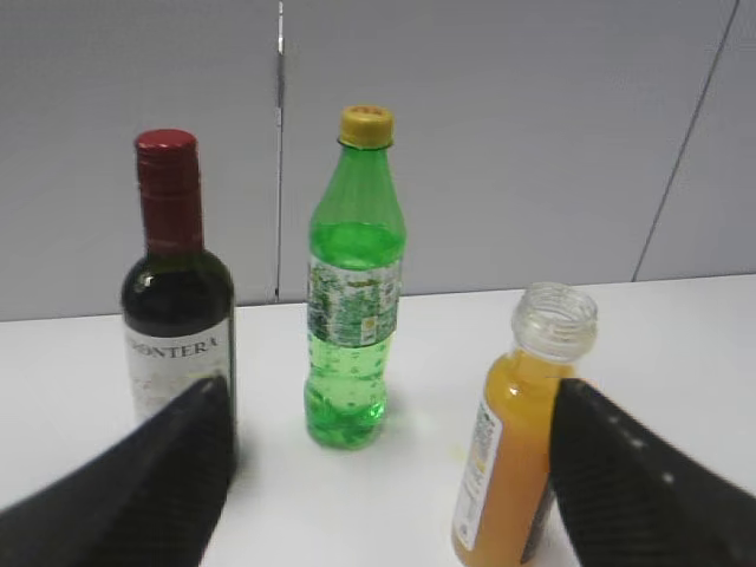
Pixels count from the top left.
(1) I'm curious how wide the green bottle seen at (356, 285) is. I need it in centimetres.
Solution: 5.9 cm
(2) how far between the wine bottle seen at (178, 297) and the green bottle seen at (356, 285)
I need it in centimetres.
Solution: 10.4 cm
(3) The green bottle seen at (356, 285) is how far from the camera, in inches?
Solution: 14.2 in
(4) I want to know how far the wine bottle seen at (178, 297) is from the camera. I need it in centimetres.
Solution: 32.4 cm
